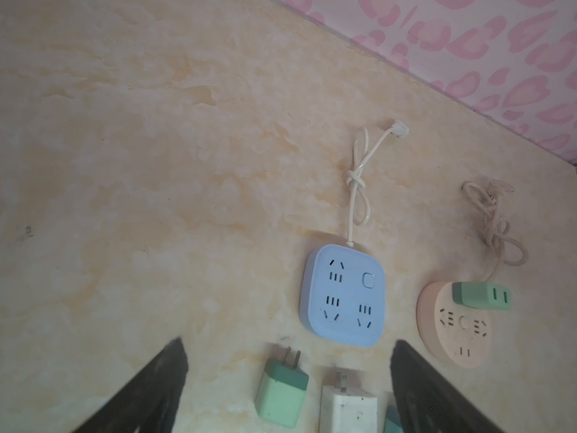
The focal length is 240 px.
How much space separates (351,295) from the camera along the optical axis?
10.92 inches

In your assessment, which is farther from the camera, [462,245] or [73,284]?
[462,245]

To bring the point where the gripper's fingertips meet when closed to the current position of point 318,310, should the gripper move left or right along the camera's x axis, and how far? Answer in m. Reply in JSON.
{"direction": "right", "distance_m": 0.034}

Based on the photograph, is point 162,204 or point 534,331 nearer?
point 162,204

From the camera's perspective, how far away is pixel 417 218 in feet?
1.26

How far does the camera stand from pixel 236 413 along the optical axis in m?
0.24

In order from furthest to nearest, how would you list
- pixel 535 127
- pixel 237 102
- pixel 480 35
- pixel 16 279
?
pixel 535 127 > pixel 480 35 > pixel 237 102 > pixel 16 279

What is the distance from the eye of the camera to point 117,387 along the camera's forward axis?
0.696 ft

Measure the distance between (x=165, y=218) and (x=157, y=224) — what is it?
0.01 metres

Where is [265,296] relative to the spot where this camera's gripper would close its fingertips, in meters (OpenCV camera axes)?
(-0.025, 0.035, 0.181)

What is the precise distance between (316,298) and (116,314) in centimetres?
19.5

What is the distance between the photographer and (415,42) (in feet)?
1.51

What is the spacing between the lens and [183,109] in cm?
30.2

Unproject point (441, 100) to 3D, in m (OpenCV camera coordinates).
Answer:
(0.310, -0.220, 0.493)

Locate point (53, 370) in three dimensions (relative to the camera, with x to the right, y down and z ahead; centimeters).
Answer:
(-19.9, 12.2, 20.1)

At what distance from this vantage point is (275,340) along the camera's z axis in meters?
0.27

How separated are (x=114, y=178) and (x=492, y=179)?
24.56 inches

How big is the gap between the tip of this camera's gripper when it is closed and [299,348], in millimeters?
200

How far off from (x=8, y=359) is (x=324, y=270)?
0.28 m

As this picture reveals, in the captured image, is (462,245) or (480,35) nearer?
(462,245)

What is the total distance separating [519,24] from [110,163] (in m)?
0.64

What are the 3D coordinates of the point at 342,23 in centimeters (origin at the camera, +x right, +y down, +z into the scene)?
(10.1, -33.7, 45.4)

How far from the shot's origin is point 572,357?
418 millimetres

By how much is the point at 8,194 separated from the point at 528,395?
691 mm

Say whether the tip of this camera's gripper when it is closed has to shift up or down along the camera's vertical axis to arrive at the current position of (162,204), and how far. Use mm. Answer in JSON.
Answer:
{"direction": "up", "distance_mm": 63}

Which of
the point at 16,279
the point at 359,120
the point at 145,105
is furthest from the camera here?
the point at 359,120

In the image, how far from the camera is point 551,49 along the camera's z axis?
1.416 ft
